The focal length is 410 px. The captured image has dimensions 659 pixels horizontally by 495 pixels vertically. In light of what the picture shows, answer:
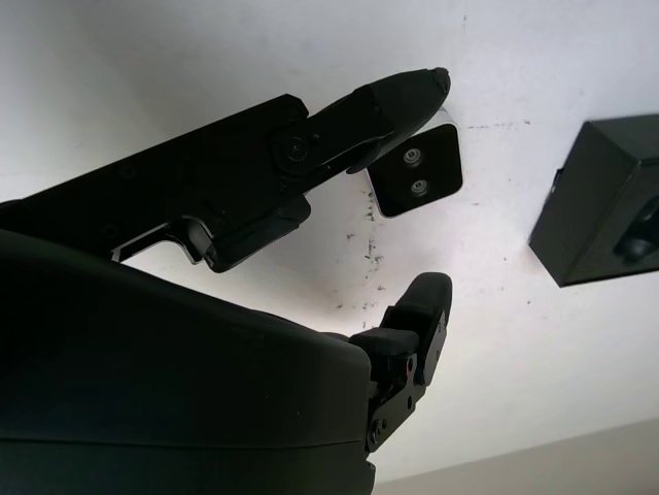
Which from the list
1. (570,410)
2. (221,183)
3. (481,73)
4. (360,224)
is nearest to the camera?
(221,183)

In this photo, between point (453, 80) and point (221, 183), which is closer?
point (221, 183)

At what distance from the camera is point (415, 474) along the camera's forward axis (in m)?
0.63

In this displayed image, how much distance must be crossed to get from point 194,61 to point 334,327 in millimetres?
195

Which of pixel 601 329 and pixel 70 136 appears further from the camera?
pixel 601 329

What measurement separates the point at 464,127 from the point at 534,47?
42 mm

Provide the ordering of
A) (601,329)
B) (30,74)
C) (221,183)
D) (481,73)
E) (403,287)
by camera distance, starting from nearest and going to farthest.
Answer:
(221,183), (30,74), (481,73), (403,287), (601,329)

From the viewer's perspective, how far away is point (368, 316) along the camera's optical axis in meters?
0.29

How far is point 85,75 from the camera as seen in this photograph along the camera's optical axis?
144mm

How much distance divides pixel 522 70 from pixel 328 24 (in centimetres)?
8.8

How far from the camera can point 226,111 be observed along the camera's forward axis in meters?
0.16

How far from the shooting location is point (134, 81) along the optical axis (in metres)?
0.15

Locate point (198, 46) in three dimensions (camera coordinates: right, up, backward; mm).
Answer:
(-50, 72, -144)

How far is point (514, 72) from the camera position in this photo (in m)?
0.17

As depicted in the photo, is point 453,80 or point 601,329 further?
point 601,329

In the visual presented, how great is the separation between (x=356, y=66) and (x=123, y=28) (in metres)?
0.08

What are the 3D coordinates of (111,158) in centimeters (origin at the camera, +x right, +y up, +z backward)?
(-9.5, 3.8, -16.8)

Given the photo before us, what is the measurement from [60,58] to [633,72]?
0.24 metres

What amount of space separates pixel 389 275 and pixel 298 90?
0.446ft

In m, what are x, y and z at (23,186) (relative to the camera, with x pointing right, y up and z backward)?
(-0.134, 0.026, -0.170)

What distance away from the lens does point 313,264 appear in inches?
9.45

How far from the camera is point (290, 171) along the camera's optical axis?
0.291ft

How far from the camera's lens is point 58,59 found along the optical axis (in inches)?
5.48
